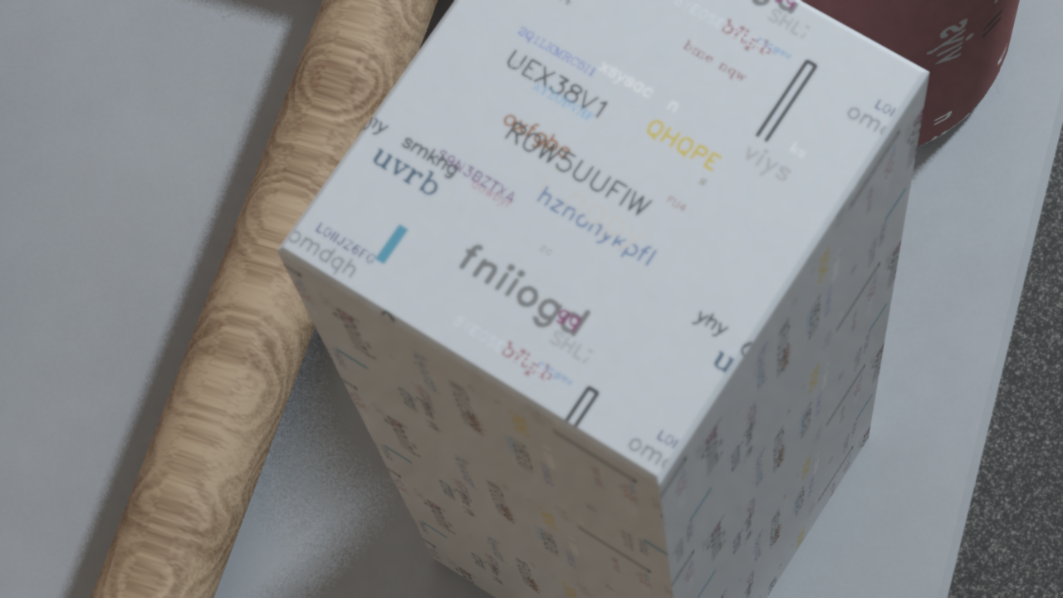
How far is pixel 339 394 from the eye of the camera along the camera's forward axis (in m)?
0.582

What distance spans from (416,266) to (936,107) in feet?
0.726

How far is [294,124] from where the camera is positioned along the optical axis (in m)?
0.577

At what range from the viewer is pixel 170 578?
0.547 metres

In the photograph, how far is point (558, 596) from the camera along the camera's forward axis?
509 mm

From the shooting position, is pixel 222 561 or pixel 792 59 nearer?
pixel 792 59

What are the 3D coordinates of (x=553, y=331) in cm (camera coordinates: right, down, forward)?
(0.3, 0.5, 37.1)

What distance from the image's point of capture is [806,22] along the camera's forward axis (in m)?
0.383

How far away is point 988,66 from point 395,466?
0.171 m

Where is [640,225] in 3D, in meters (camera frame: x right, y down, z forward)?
(0.016, -0.011, 0.375)

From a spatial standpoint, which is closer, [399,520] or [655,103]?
[655,103]

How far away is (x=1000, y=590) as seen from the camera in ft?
4.717

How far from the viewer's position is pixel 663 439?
0.364m

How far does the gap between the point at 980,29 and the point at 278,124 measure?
15.6 cm

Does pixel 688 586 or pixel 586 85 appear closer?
pixel 586 85

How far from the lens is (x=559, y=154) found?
14.93 inches

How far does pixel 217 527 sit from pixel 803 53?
21.9cm
